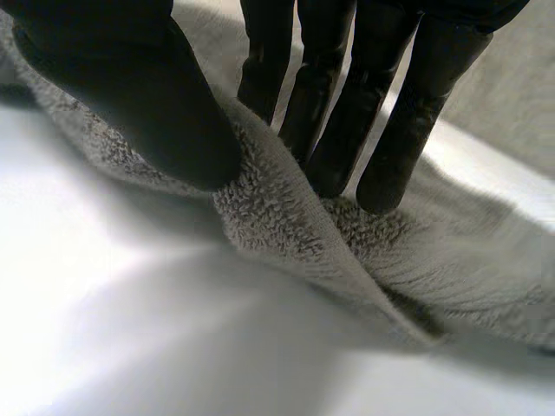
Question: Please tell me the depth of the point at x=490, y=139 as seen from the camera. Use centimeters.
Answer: 57.8

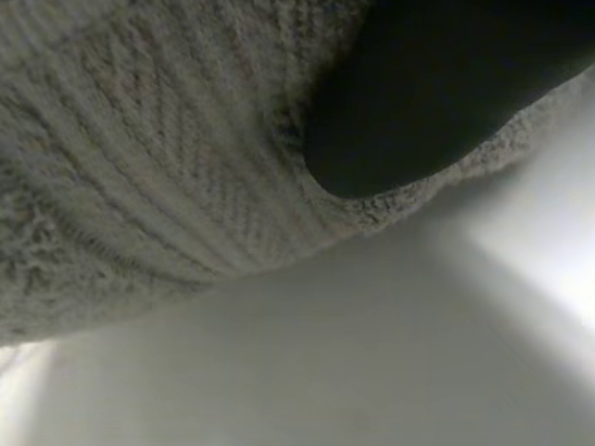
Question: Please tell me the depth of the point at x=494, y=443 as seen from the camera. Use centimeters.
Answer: 12.7

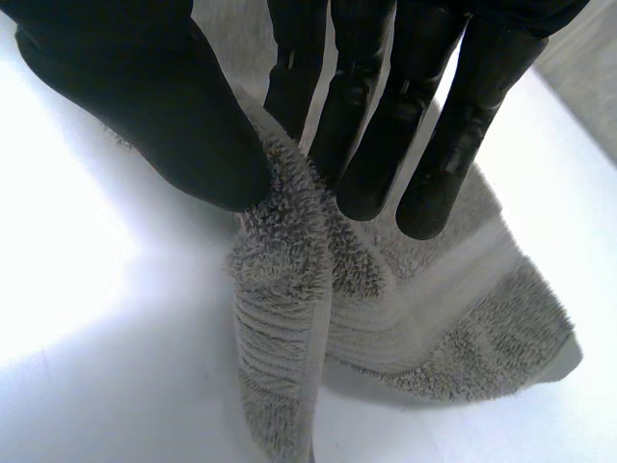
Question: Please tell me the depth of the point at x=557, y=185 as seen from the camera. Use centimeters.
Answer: 46.6

